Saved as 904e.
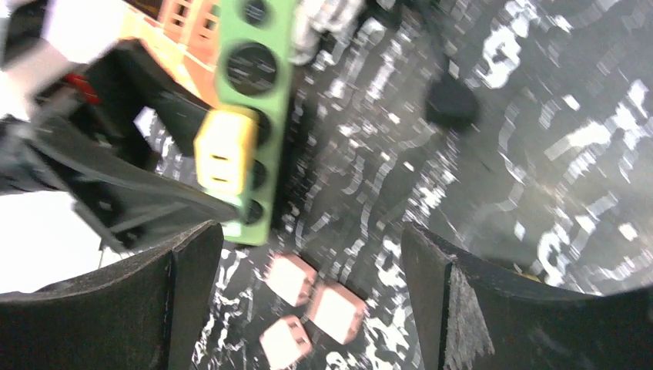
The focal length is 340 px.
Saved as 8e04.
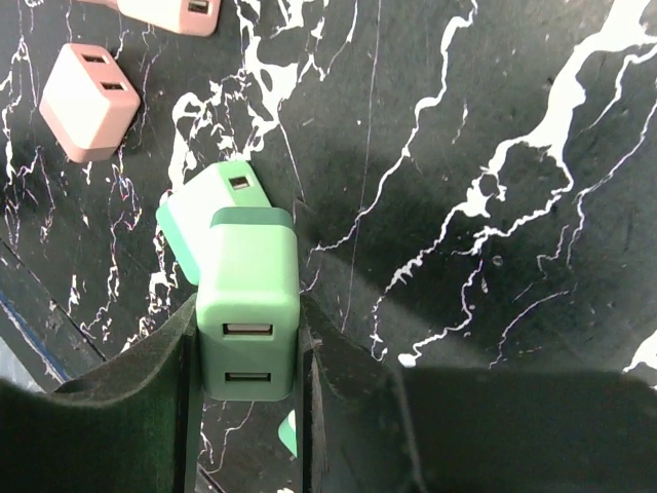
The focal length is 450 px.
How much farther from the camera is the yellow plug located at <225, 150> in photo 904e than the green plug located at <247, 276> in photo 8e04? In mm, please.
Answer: 78 millimetres
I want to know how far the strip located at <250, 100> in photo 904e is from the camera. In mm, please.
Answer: 220 millimetres
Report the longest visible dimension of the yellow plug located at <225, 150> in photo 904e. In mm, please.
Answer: 59 millimetres
